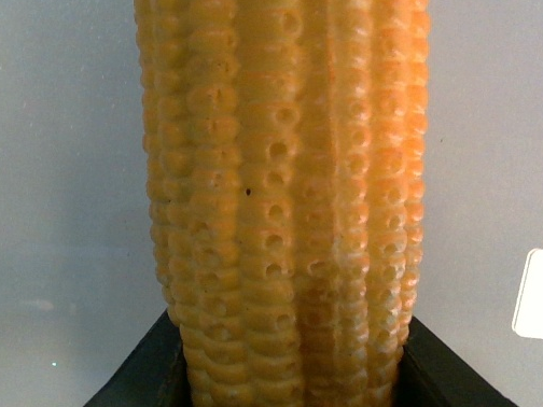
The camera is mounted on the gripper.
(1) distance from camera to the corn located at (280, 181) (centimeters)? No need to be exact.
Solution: 6 cm
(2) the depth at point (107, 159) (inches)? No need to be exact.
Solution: 4 in
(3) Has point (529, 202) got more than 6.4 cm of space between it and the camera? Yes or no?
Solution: yes
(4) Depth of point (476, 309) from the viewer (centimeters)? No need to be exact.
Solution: 12 cm
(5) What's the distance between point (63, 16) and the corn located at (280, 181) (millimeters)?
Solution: 78 mm
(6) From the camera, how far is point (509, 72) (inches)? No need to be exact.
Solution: 4 in
